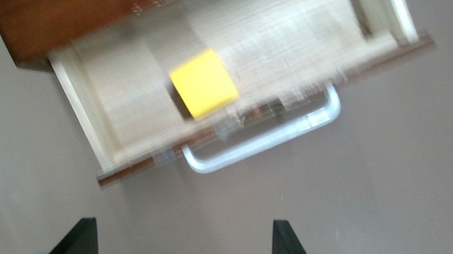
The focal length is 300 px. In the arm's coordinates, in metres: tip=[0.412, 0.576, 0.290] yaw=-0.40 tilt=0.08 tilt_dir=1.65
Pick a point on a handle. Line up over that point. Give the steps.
Handle: pixel (326, 113)
Spot straight below the gripper: (201, 168)
Error right in the picture ≈ 0.129 m
Error up in the picture ≈ 0.055 m
Picture right, in the arm's axes = (cos(yaw), sin(yaw)) = (cos(-0.40), sin(-0.40)) = (0.921, -0.389)
Picture up, in the arm's axes = (-sin(yaw), cos(yaw)) = (0.389, 0.921)
Move = error right × picture right + error up × picture up = 0.129 × (0.921, -0.389) + 0.055 × (0.389, 0.921) = (0.140, 0.000) m
Target = tip + move = (0.412, 0.576) + (0.140, 0.000) = (0.552, 0.576) m
Length of the move = √(0.140² + 0.000²) = 0.140 m
Already lined up (within 0.02 m)? 0.140 ≥ 0.02, so no
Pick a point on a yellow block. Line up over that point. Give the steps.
Yellow block: pixel (204, 86)
Spot straight below the gripper: (201, 168)
Error right in the picture ≈ 0.005 m
Error up in the picture ≈ 0.085 m
Picture right, in the arm's axes = (cos(yaw), sin(yaw)) = (cos(-0.40), sin(-0.40)) = (0.921, -0.389)
Picture up, in the arm's axes = (-sin(yaw), cos(yaw)) = (0.389, 0.921)
Move = error right × picture right + error up × picture up = 0.005 × (0.921, -0.389) + 0.085 × (0.389, 0.921) = (0.038, 0.076) m
Target = tip + move = (0.412, 0.576) + (0.038, 0.076) = (0.450, 0.652) m
Length of the move = √(0.038² + 0.076²) = 0.085 m
Already lined up (within 0.02 m)? 0.085 ≥ 0.02, so no
